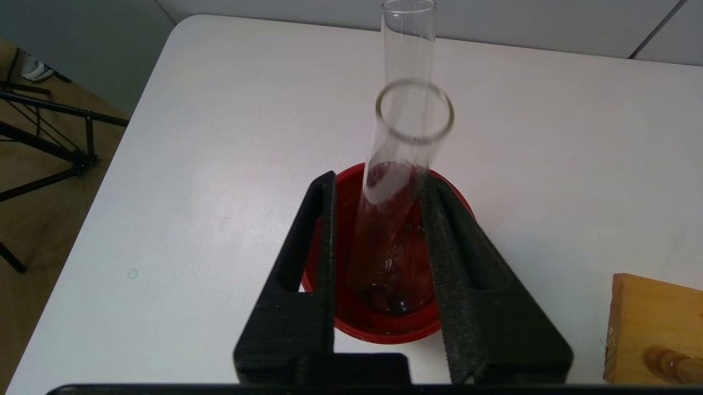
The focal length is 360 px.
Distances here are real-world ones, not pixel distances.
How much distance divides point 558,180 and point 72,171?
4.846 feet

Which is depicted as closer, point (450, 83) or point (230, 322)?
point (230, 322)

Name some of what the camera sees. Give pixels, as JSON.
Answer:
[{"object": "empty test tube", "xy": [404, 181]}]

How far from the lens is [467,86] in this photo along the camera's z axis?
27.3 centimetres

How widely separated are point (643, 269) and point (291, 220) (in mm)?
232

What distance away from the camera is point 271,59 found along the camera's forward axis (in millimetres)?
314

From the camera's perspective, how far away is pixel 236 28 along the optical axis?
1.088 feet

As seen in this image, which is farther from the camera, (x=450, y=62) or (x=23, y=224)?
(x=23, y=224)

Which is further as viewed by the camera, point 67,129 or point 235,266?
point 67,129

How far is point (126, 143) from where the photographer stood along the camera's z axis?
0.314m

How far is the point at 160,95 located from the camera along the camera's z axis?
0.323 metres

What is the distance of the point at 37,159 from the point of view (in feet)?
4.381

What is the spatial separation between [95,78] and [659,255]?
2.640 feet

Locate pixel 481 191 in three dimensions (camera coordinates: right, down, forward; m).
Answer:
(0.094, -0.002, 0.248)

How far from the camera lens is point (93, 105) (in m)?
1.362

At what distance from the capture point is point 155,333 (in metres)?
0.260

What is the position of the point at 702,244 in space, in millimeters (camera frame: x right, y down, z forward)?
(217, 31, 215)

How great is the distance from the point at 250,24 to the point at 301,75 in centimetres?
8.2
